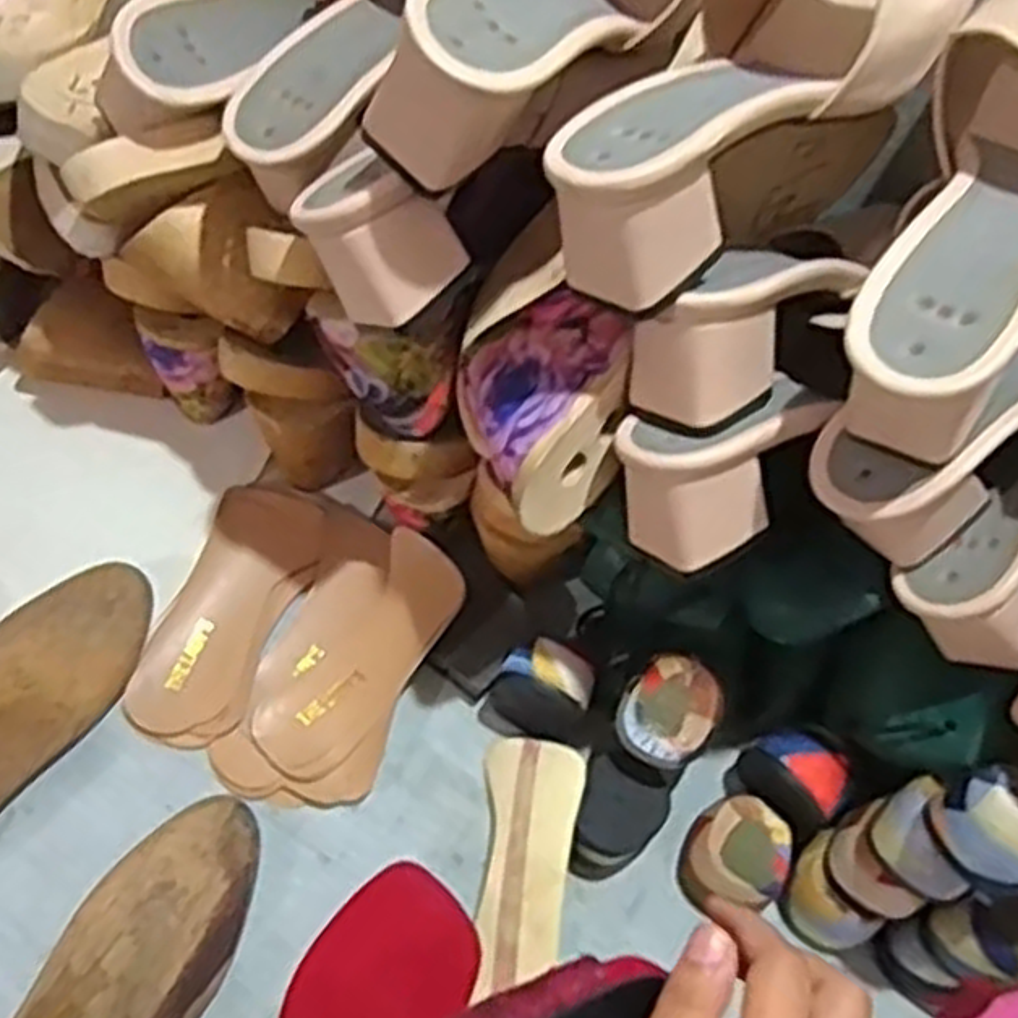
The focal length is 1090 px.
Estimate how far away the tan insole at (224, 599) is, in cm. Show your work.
Edges: (292, 489), (161, 742)
True size ≈ 16.7 cm
Size in pixels = √((292 − 161)² + (742 − 489)²) = 285 px
Distance from the camera = focal length × true size / size in pixels = 1090 × 16.7 / 285 = 63.9 cm
